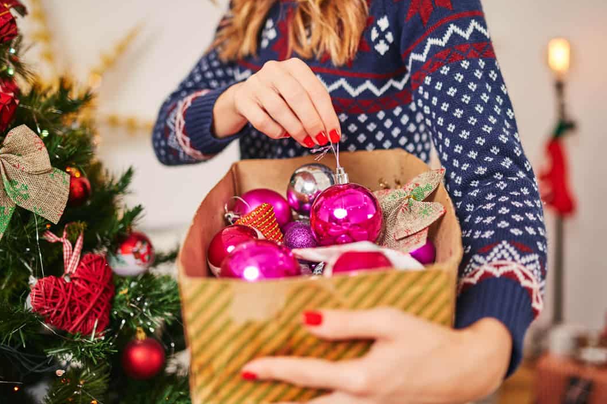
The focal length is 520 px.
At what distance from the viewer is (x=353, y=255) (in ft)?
1.22

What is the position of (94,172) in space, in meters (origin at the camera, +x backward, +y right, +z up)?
(-0.72, -0.29, 0.04)

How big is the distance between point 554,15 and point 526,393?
59.3 inches

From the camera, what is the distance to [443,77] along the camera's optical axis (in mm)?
566

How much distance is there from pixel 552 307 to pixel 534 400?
0.48 meters

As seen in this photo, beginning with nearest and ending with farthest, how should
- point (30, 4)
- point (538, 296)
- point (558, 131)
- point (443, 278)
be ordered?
point (443, 278) < point (538, 296) < point (30, 4) < point (558, 131)

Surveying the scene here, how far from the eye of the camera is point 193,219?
0.43 m

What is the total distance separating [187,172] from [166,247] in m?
0.26

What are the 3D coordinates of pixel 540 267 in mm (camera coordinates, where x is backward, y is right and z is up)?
(-431, 198, -55)

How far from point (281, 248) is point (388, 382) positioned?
0.13 metres

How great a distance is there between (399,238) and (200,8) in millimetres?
1419

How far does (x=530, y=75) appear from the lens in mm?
2079

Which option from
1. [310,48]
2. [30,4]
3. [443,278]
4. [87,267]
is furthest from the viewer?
[30,4]

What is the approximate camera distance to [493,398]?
218 centimetres

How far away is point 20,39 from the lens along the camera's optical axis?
627 mm

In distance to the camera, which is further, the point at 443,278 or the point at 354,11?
the point at 354,11

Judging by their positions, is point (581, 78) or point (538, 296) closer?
point (538, 296)

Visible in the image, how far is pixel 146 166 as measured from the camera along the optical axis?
1711mm

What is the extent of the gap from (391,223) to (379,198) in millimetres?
49

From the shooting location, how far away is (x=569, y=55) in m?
1.95

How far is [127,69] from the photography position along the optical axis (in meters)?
1.66

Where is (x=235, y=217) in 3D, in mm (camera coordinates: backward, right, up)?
(-550, -72, -16)

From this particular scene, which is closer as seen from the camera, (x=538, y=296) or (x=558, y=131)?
(x=538, y=296)
